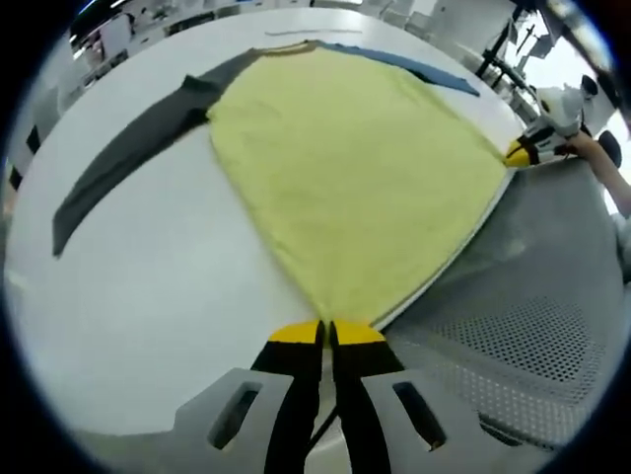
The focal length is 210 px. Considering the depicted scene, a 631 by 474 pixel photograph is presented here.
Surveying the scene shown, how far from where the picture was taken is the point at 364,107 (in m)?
0.215

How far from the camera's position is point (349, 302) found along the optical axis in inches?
5.11

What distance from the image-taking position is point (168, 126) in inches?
6.68

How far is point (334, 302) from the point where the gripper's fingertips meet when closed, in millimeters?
12

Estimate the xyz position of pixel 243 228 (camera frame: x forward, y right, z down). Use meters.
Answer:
(0.143, -0.058, -0.002)

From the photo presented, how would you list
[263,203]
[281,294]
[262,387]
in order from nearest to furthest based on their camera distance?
[262,387] < [281,294] < [263,203]

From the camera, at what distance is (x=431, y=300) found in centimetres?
14.8

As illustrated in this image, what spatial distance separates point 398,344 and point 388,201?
11.2 cm

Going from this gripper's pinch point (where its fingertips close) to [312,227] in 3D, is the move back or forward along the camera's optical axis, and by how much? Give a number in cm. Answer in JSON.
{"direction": "forward", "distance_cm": 2.4}

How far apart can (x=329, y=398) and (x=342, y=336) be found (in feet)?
0.202

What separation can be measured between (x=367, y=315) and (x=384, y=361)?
0.198 feet

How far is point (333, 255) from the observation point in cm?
14.1

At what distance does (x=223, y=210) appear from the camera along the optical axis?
14.5 cm

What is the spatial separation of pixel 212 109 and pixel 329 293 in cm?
22.9

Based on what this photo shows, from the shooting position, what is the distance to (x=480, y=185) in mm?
200

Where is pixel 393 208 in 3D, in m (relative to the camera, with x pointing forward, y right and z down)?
(0.165, 0.057, -0.019)

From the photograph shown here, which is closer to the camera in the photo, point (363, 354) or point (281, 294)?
point (363, 354)

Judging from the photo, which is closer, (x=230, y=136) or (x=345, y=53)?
(x=230, y=136)

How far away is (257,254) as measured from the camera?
5.41 inches

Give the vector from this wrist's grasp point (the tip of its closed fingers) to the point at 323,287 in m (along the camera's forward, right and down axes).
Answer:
(0.007, 0.003, -0.015)

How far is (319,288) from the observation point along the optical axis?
0.131m

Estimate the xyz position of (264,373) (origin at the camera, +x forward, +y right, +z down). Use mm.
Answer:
(60, -21, 51)

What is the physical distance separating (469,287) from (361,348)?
146mm

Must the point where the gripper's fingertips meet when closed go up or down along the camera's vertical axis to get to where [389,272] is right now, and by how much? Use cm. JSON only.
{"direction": "up", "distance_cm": 2.2}

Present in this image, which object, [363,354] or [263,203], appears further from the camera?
[263,203]

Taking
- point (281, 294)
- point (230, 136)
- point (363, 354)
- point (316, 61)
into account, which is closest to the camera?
point (363, 354)

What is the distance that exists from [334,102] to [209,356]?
0.891 ft
